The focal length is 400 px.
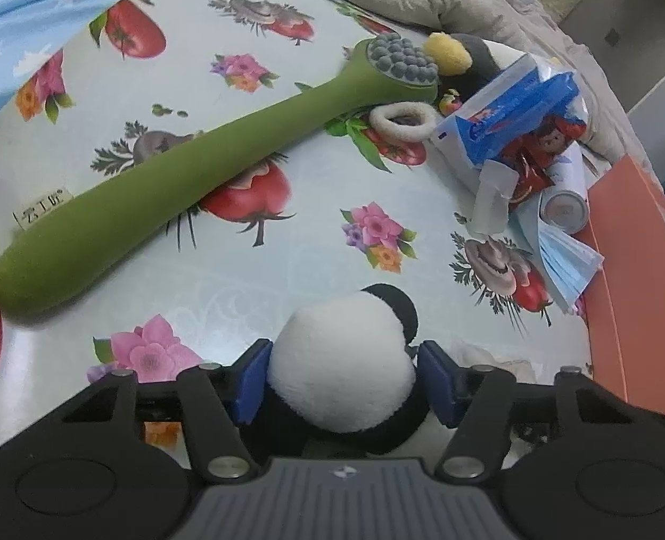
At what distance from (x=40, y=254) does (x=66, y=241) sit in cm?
1.4

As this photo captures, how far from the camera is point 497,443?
0.213 feet

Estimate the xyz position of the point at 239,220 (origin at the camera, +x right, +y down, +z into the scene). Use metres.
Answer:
(-0.052, -0.028, 0.221)

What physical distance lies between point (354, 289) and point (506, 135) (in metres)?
0.198

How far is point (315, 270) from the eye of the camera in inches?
8.93

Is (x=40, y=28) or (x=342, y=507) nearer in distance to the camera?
(x=342, y=507)

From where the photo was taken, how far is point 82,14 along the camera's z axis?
9.64 inches

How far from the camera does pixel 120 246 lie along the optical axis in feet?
0.539

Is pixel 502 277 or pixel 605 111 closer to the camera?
pixel 502 277

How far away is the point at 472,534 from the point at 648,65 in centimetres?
236.7

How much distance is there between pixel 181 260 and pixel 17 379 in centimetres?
10.2

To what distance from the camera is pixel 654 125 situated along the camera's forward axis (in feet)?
5.012

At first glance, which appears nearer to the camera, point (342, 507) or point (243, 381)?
point (342, 507)

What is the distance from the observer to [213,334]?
0.179 meters

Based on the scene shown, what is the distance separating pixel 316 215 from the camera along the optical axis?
251mm

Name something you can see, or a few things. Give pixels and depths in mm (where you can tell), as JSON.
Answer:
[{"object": "hair tie", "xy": [401, 119]}, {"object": "green long-handled massage hammer", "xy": [178, 177], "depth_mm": 187}, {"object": "light blue sheet", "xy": [2, 2]}]

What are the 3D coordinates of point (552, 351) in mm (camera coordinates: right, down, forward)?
(181, 69, 289)

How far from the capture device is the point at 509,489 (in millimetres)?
51
